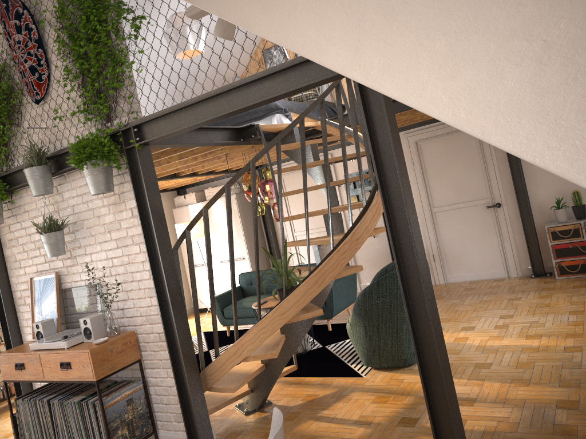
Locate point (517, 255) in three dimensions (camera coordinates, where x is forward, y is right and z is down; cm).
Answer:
(698, 309, 80)

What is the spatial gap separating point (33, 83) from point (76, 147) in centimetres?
103

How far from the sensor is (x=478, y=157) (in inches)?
280

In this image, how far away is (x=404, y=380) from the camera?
4.33 metres

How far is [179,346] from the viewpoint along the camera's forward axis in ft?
12.2

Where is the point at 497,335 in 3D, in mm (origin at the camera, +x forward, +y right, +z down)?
(4919, 1985, 1333)

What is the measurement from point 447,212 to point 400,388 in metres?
3.76

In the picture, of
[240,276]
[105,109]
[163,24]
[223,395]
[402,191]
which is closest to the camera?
[402,191]

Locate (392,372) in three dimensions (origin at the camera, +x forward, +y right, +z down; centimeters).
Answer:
(455, 89, 157)

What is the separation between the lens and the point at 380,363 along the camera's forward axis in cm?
463

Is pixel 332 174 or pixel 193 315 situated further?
pixel 193 315

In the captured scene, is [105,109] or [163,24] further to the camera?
[163,24]

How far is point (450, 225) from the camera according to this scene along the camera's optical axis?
741cm

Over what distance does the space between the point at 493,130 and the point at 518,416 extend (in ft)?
10.5

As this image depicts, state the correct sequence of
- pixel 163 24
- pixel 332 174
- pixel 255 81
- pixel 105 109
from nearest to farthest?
pixel 255 81 < pixel 105 109 < pixel 163 24 < pixel 332 174

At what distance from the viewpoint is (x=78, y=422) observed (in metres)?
3.87

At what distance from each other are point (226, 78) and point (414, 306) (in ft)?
21.9

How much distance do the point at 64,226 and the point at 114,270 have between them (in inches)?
22.9

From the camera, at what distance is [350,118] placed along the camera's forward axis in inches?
202

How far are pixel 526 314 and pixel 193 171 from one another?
14.8 ft

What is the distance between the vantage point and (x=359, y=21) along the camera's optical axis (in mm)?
889

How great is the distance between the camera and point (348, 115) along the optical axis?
515 cm

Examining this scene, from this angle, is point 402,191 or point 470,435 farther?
point 470,435
